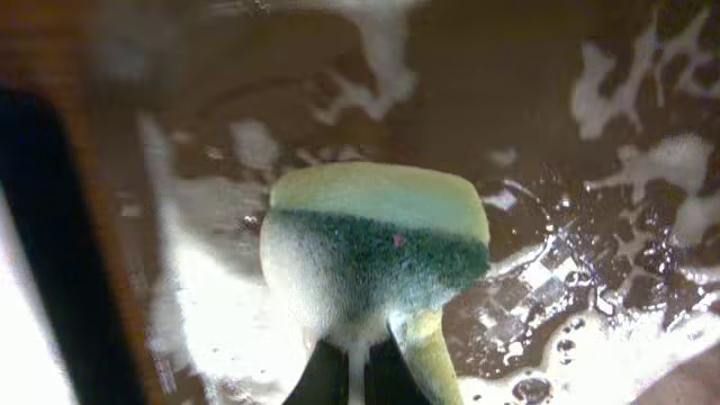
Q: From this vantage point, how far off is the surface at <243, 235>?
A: Approx. 5.8 inches.
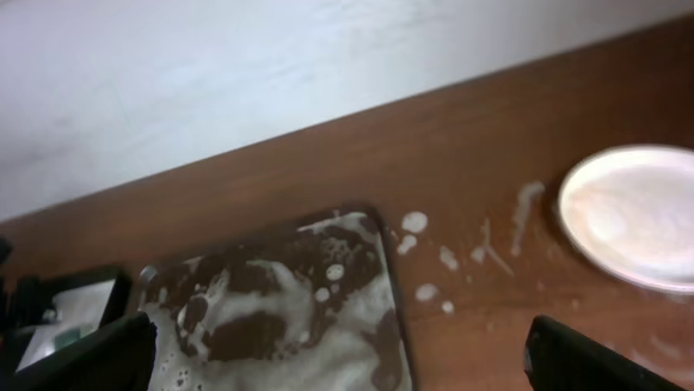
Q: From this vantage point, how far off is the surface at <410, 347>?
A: Approx. 17.1 inches.
